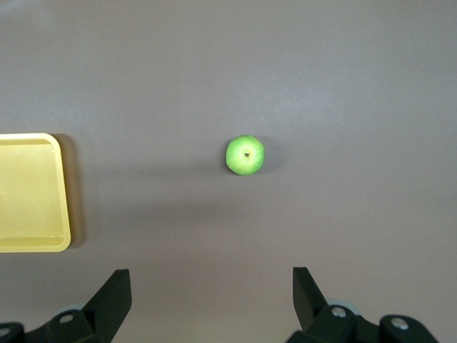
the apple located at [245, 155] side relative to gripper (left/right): Right
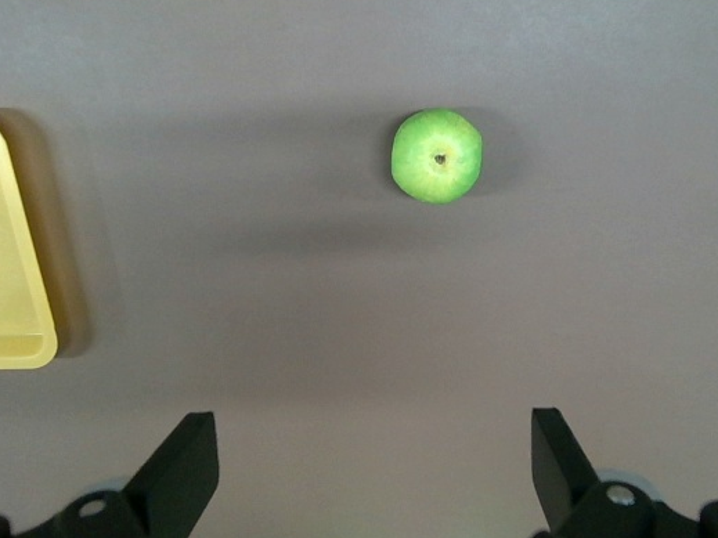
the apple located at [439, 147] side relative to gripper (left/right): Right
